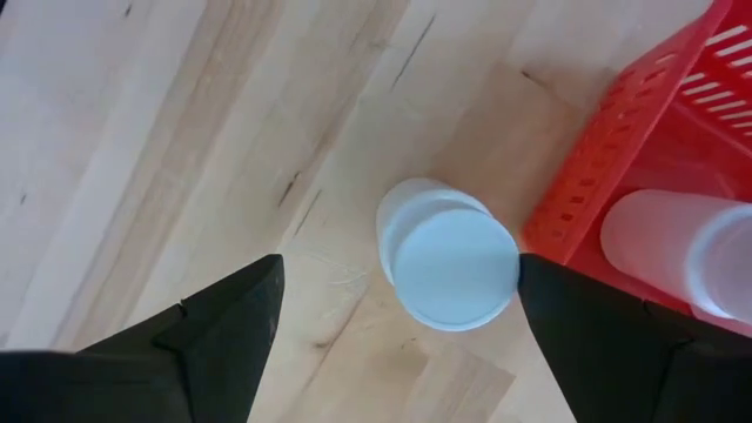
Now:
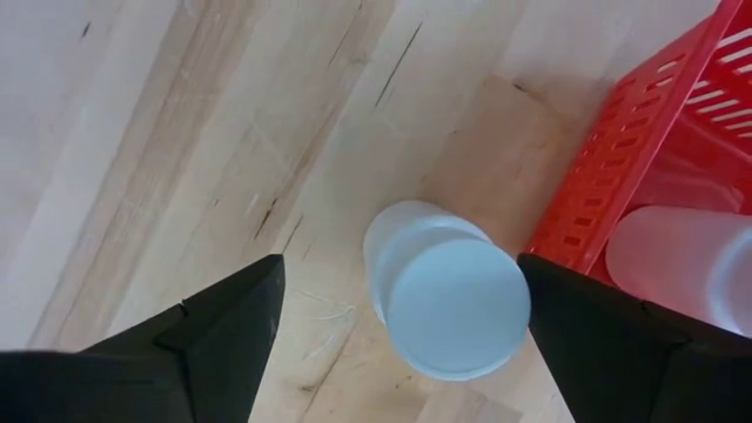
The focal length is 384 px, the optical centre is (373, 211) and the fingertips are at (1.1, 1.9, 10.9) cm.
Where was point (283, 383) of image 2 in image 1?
[299, 341]
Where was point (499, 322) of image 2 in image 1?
[489, 283]
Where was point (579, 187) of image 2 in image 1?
[577, 168]
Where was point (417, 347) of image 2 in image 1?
[424, 300]
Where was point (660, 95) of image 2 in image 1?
[655, 86]
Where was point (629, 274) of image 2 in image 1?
[620, 250]
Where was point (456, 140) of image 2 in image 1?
[466, 122]
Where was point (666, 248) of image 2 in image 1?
[655, 227]
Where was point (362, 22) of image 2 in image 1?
[382, 9]
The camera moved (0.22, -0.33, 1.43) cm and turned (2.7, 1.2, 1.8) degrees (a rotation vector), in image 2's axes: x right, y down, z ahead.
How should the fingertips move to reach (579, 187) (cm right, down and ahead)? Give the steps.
Same point in image 1: (577, 168)
Lens distortion: small
Without the rotation = (577, 168) rotated by (-2.7, -1.2, -1.8) degrees = (565, 180)
Parallax in x = 565 − 579 = -14 px
Pixels from centre = 565 − 373 = 192 px
Depth = (focal length × move right − pixels from centre × move ahead) / parallax = (384 × 0.22 − 192 × 1.43) / (-14) = (84.48 − 274.56) / (-14) = -190.08 / (-14) = 13.6 cm
Right of the camera = (x − centre x) × depth / focal length = (579 − 373) × 13.6 / 384 = 7.3 cm
Down from the camera = (y − centre y) × depth / focal length = (187 − 211) × 13.6 / 384 = -0.8 cm
Offset = (right, down, depth) − fingertips = (7.3, -0.8, 13.6) − (1.1, 1.9, 10.9) = (6.2, -2.7, 2.7) cm
If I closed now, would that point be between the fingertips? no
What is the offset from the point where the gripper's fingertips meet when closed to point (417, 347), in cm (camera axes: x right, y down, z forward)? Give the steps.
Same point in image 1: (424, 300)
Lens distortion: small
Without the rotation = (424, 300) rotated by (-2.7, -1.2, -1.8) degrees = (419, 317)
Parallax in y = 317 − 347 = -30 px
Pixels from centre = 317 − 211 = 106 px
Depth = (focal length × move down − pixels from centre × move ahead) / parallax = (384 × (-0.33) − 106 × 1.43) / (-30) = (-126.72 − 151.58) / (-30) = -278.3 / (-30) = 9.3 cm
Right of the camera = (x − centre x) × depth / focal length = (417 − 373) × 9.3 / 384 = 1.1 cm
Down from the camera = (y − centre y) × depth / focal length = (347 − 211) × 9.3 / 384 = 3.3 cm
Offset = (right, down, depth) − fingertips = (1.1, 3.3, 9.3) − (1.1, 1.9, 10.9) = (0.0, 1.4, -1.6) cm
If I closed now, would that point be between the fingertips? yes
